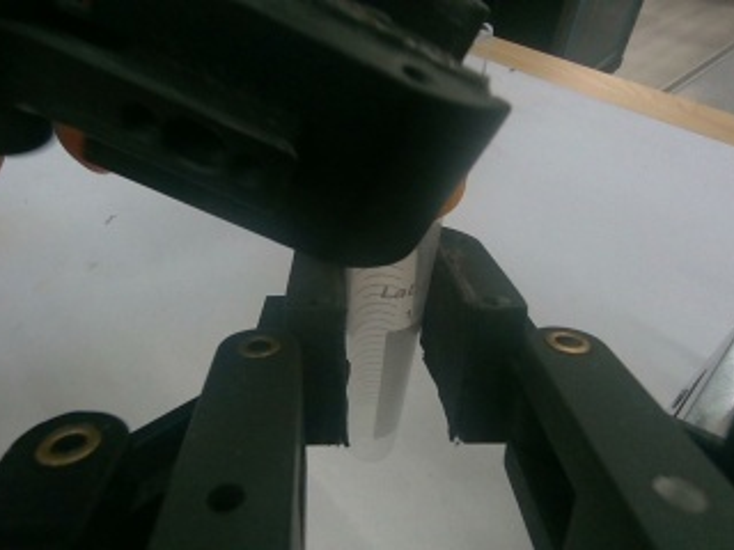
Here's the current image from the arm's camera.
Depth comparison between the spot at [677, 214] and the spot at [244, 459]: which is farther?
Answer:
the spot at [677, 214]
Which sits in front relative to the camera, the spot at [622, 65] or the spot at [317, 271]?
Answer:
the spot at [317, 271]
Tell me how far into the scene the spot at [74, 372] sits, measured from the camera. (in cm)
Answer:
22.6cm
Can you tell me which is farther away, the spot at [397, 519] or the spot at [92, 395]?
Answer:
the spot at [92, 395]
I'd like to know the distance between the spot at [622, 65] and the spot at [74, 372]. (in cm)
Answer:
238.9cm
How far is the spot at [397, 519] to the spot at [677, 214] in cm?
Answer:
25.7cm
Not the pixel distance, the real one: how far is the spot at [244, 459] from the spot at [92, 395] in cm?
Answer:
20.1cm
